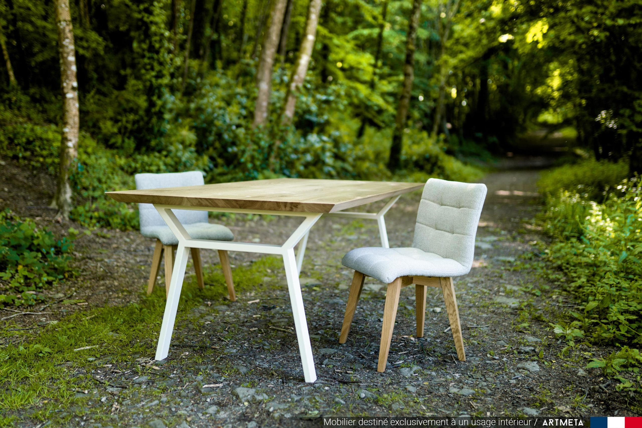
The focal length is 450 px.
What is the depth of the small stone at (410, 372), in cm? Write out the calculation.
Opposite edges: (399, 371), (420, 368)
Actual size ~ 12.3 cm
Apparent size = sqrt((420 - 399)**2 + (371 - 368)**2) = 21 px
Depth = focal length * actual size / apparent size = 450 * 12.3 / 21 = 263.6 cm
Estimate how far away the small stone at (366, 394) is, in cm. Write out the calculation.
Opposite edges: (357, 393), (375, 394)
Actual size ~ 9.5 cm
Apparent size = sqrt((375 - 357)**2 + (394 - 393)**2) = 18 px
Depth = focal length * actual size / apparent size = 450 * 9.5 / 18 = 237.5 cm
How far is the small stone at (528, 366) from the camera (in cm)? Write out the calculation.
Opposite edges: (517, 366), (539, 367)
Actual size ~ 13.2 cm
Apparent size = sqrt((539 - 517)**2 + (367 - 366)**2) = 22 px
Depth = focal length * actual size / apparent size = 450 * 13.2 / 22 = 270.0 cm
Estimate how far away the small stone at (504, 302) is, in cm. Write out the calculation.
Opposite edges: (493, 298), (519, 304)
Actual size ~ 22.2 cm
Apparent size = sqrt((519 - 493)**2 + (304 - 298)**2) = 27 px
Depth = focal length * actual size / apparent size = 450 * 22.2 / 27 = 370.0 cm
